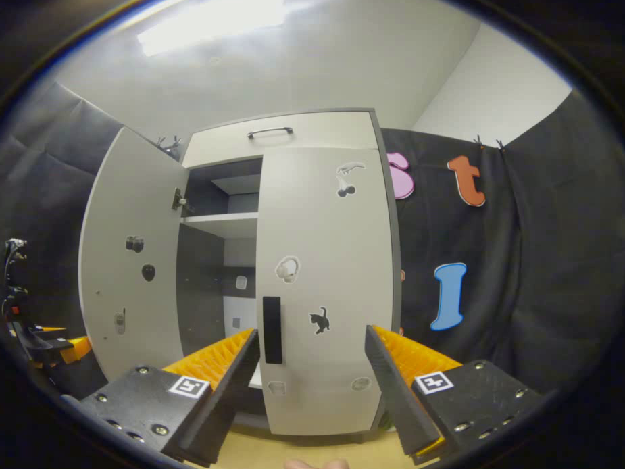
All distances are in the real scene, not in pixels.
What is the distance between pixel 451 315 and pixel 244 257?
32.59 inches

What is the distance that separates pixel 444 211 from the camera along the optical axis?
733mm

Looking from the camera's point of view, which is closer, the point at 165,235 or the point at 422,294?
the point at 165,235

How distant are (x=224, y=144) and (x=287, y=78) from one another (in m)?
1.637

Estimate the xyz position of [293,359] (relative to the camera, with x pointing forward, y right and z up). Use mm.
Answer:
(359, -36, -278)

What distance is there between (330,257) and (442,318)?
63.9cm

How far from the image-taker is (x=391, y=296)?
0.369 m

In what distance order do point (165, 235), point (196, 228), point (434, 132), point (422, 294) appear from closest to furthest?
point (165, 235) → point (196, 228) → point (422, 294) → point (434, 132)

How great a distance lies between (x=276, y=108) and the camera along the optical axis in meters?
1.838

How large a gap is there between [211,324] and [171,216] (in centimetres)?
39.8

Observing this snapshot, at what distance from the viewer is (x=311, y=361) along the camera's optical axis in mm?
354

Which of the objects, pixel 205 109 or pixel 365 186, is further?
pixel 205 109

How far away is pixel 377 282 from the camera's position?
377mm

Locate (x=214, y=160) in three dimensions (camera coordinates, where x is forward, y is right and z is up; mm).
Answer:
(464, -238, 207)

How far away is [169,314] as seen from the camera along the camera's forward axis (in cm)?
37.7

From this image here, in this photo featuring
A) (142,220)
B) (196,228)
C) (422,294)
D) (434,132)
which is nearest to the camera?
(142,220)

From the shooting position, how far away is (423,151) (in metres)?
0.794

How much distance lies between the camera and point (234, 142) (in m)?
0.473

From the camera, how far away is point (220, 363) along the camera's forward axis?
0.093 metres

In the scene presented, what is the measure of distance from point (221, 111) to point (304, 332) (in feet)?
7.702

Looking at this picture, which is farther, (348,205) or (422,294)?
(422,294)

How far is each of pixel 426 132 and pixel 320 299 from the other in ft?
7.338

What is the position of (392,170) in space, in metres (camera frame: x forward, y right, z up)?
(0.783, 0.315, 0.287)
